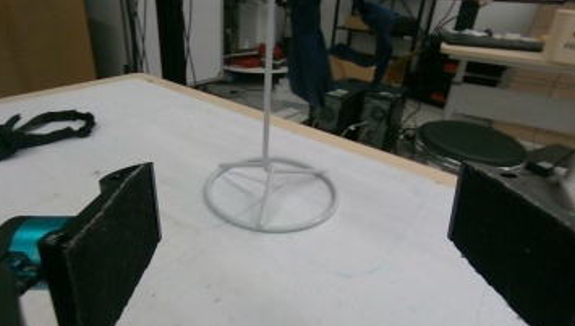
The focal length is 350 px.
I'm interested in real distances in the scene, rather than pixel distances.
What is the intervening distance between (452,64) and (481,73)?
0.261 m

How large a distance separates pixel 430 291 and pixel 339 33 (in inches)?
128.08

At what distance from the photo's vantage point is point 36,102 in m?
0.543

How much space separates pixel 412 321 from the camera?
9.46 inches

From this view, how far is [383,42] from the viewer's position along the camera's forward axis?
0.840ft

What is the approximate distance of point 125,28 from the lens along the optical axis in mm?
2098

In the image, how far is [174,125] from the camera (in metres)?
0.501

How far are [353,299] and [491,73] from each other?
2.464m

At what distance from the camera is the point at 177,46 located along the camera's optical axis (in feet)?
4.891

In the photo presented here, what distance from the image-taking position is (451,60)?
100.49 inches

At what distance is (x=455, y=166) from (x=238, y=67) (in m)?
2.261

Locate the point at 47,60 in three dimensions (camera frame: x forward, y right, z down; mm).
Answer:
(1777, -1262, -538)

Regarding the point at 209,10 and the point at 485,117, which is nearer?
the point at 485,117

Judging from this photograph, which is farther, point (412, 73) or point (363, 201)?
point (412, 73)

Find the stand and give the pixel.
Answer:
[271, 193]

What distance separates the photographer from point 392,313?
0.804ft

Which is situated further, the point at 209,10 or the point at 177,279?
the point at 209,10

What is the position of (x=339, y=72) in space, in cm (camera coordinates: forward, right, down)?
(264.6, 38.1, -67.3)
